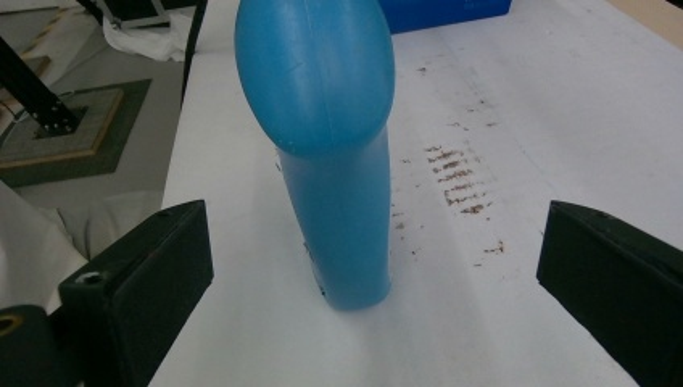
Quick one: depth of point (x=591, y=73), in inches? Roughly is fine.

13 in

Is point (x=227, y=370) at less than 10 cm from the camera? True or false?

false

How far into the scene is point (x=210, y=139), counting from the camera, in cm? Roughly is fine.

33 cm

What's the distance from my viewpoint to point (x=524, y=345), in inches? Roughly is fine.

8 in

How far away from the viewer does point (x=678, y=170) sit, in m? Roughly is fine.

0.25 m

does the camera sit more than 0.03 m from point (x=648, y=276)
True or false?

true

